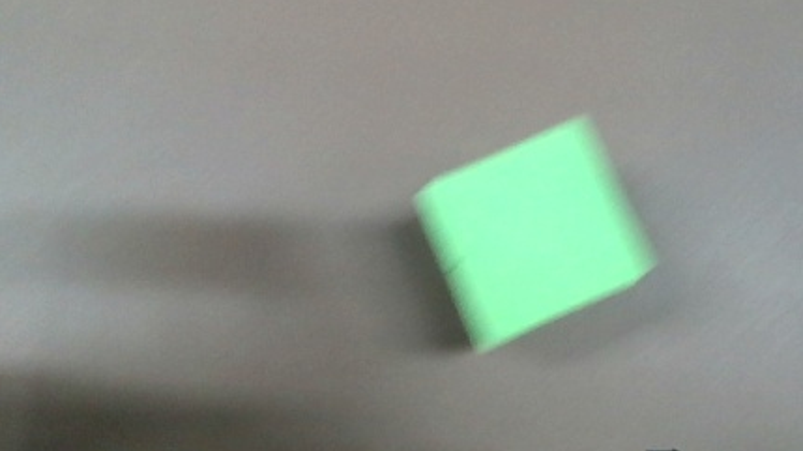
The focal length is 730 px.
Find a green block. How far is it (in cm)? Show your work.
Pixel: (534, 231)
Edges: (498, 154), (569, 311)
Apparent size = √((569 − 498)² + (311 − 154)²) = 172 px
Actual size ≈ 5.9 cm
Distance from the camera = focal length × actual size / apparent size = 730 × 5.9 / 172 = 25.0 cm
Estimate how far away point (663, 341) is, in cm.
30.0
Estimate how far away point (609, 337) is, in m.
0.300
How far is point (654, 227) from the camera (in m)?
0.309
